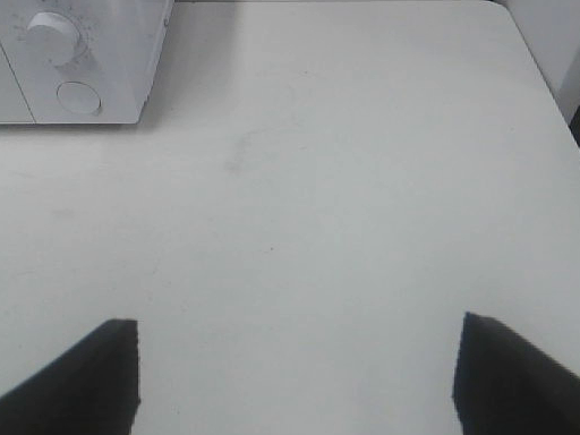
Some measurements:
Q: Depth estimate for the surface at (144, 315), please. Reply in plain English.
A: The distance from the camera to the surface at (144, 315) is 413 mm.
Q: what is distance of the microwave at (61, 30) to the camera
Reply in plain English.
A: The distance between the camera and the microwave at (61, 30) comes out to 429 mm.
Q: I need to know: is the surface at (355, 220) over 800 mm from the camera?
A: No
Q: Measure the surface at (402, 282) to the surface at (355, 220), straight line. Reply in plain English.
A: The surface at (402, 282) and the surface at (355, 220) sit about 70 mm from each other.
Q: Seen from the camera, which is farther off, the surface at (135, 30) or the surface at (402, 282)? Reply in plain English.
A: Seen from the camera, of the surface at (135, 30) and the surface at (402, 282) the further one is the surface at (135, 30).
